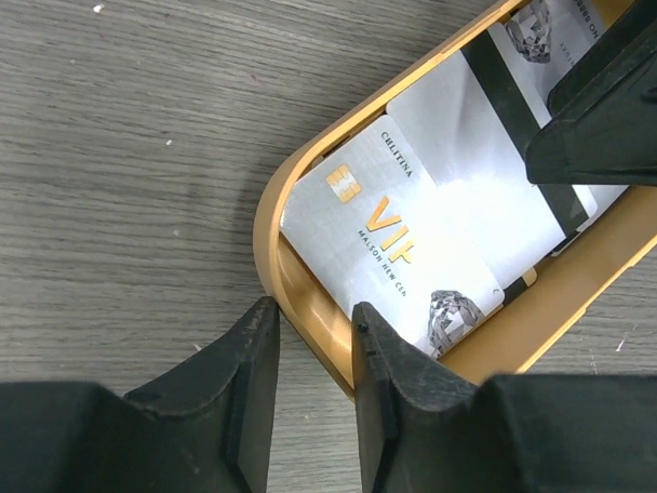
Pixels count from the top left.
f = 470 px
To be level with the white VIP card at (371, 228), the gripper must still advance 3.0 centimetres.
To reach the white VIP card at (371, 228), the hand has to go right.
